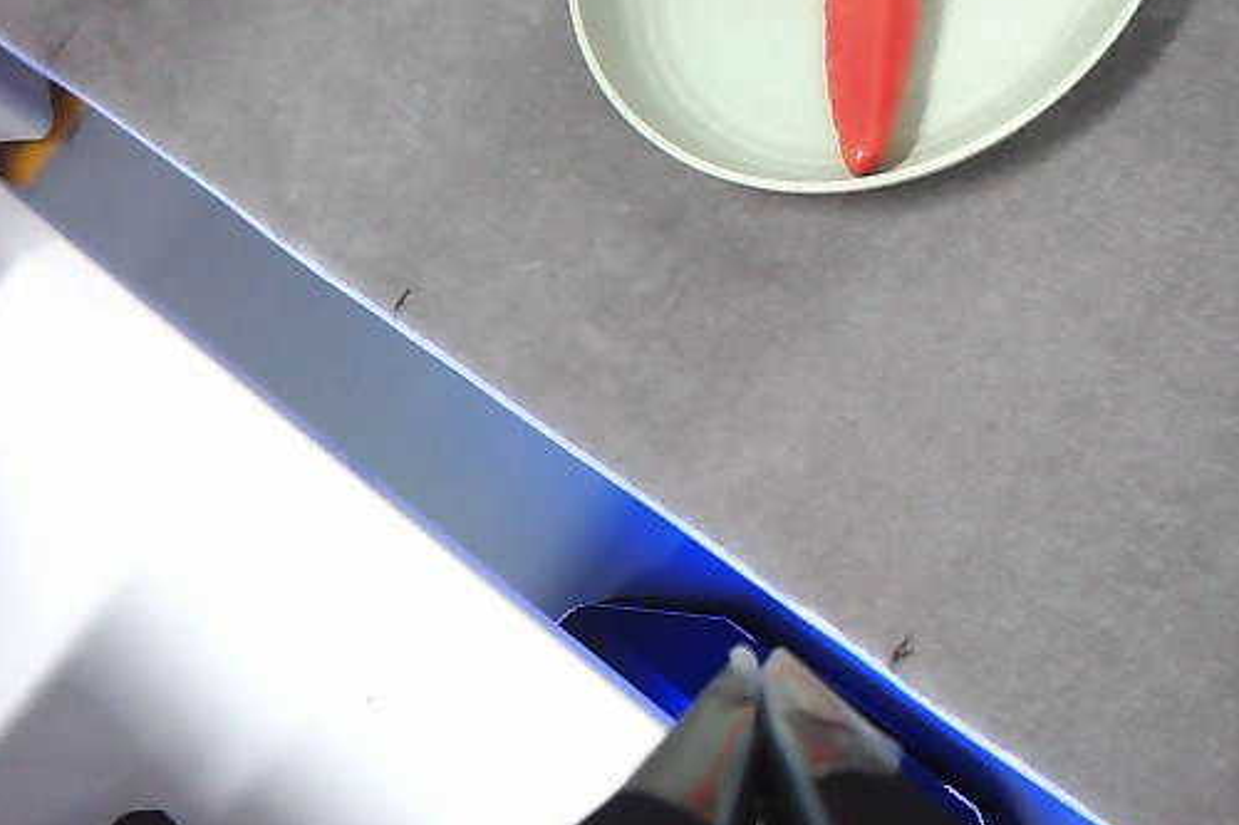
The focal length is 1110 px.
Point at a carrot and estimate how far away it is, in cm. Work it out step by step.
Position in the image: (873, 3)
Edge pixels: (826, 28), (918, 28)
Size in pixels = 918 - 826 = 92 px
Real size ~ 3.0 cm
Distance = focal length * real size / size in pixels = 1110 * 3.0 / 92 = 36.2 cm
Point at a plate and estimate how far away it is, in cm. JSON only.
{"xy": [695, 3], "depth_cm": 39.9}
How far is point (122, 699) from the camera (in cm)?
39.0
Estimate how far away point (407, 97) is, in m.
0.421
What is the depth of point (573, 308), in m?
0.383
